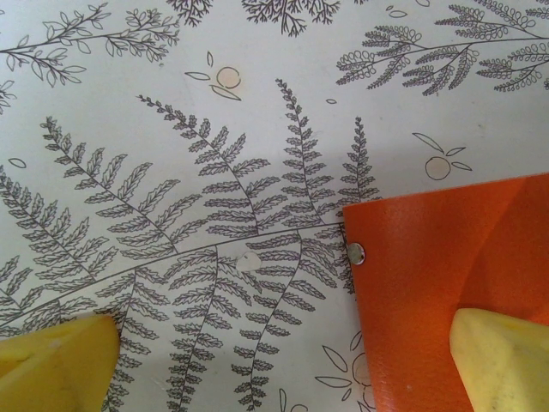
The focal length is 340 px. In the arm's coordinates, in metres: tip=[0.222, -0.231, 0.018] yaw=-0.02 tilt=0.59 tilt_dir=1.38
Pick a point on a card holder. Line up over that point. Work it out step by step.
Card holder: at (446, 267)
Going straight down, the gripper lands at: (281, 324)
Offset right in the picture ≈ 0.045 m
Offset up in the picture ≈ 0.017 m
Picture right, in the arm's axes = (cos(yaw), sin(yaw)) = (cos(-0.02), sin(-0.02)) = (1.000, -0.020)
Picture up, in the arm's axes = (-sin(yaw), cos(yaw)) = (0.020, 1.000)
Move = offset right * picture right + offset up * picture up = 0.045 * (1.000, -0.020) + 0.017 * (0.020, 1.000) = (0.045, 0.016) m
New position = tip + move = (0.222, -0.231) + (0.045, 0.016) = (0.267, -0.215) m
Distance to move = sqrt(0.045^2 + 0.016^2) = 0.048 m
Already lined up (within 0.02 m)? 0.048 >= 0.02, so no
